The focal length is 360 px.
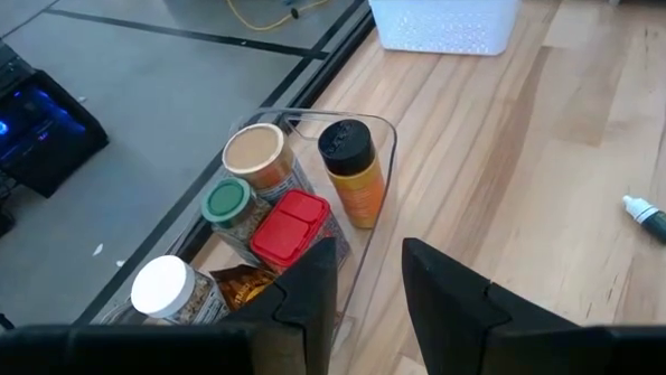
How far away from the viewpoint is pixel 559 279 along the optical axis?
0.298 meters

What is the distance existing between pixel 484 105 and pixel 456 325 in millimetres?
410

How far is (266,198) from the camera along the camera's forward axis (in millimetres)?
319

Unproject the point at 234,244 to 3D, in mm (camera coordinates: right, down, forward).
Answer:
(-85, 49, 313)

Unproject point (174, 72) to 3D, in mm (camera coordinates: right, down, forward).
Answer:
(-1030, -747, 2364)

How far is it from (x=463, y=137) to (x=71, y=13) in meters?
4.297

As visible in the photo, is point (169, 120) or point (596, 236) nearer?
point (596, 236)

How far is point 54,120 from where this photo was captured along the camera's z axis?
6.237 ft

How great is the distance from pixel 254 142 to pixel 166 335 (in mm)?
296

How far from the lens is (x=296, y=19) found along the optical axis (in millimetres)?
2357

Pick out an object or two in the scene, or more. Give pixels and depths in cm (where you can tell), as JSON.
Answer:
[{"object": "orange packet", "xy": [242, 284], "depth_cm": 30.6}, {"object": "red box", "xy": [285, 226], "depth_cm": 29.7}, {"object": "clear tray", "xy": [368, 249]}]

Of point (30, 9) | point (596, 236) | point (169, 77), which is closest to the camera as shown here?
point (596, 236)

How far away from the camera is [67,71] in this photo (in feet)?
9.074

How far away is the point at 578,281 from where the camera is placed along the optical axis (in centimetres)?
29.3

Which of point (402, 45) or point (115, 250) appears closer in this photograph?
point (402, 45)

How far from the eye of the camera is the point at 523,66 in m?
0.449

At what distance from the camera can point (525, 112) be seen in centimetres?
40.6

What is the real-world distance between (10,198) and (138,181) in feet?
2.714
